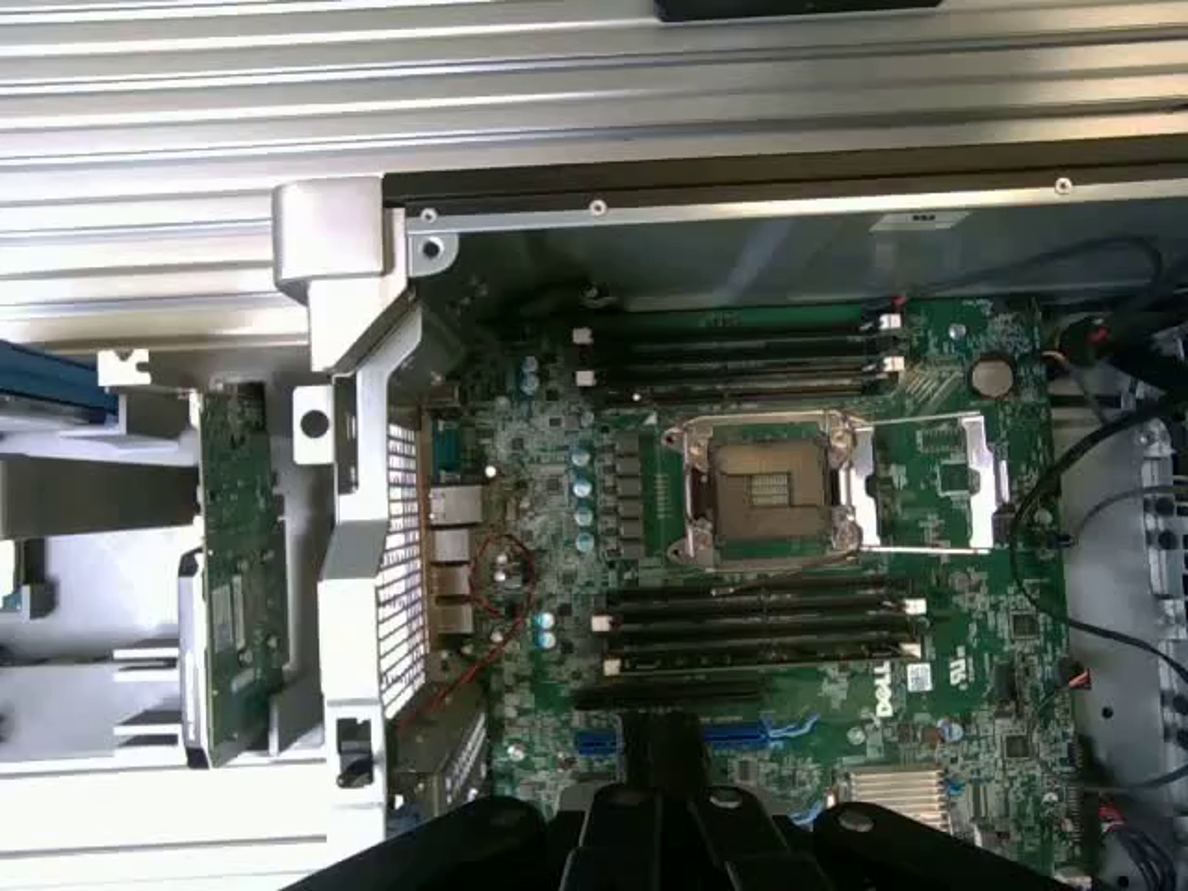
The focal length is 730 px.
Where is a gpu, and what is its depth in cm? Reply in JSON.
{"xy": [238, 559], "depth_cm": 31.8}
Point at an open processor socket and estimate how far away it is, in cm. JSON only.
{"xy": [765, 487], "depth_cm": 35.7}
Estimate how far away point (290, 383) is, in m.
0.376
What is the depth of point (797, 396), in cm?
36.0
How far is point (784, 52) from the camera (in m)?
0.392
